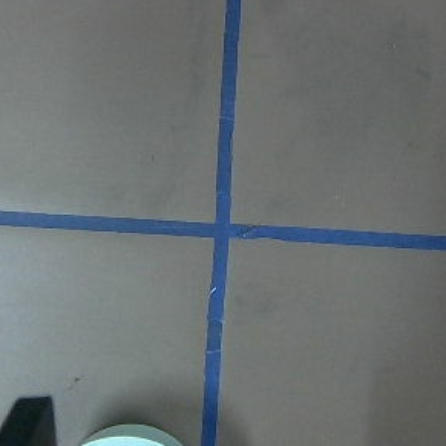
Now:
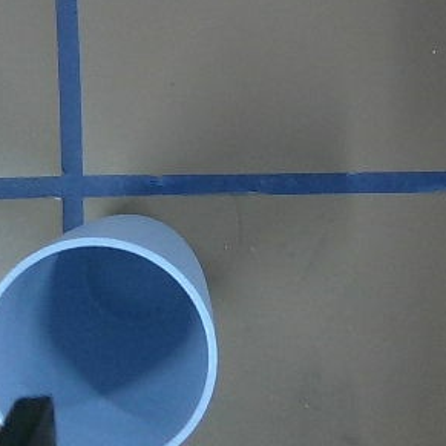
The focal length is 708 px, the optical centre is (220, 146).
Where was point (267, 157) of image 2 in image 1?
out of view
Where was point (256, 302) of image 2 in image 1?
out of view
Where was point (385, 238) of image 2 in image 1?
out of view
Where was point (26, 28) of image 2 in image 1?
out of view
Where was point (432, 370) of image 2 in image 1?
out of view
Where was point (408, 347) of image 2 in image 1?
out of view
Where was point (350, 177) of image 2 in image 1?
out of view
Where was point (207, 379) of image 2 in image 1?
out of view
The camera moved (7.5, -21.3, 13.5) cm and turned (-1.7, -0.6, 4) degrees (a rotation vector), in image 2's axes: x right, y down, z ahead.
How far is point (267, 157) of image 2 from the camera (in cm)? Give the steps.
Match in image 1: out of view, so can't triangulate
Estimated depth ≈ 32.5 cm
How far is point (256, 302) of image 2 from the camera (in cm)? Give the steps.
Match in image 1: out of view, so can't triangulate
Estimated depth ≈ 33.1 cm
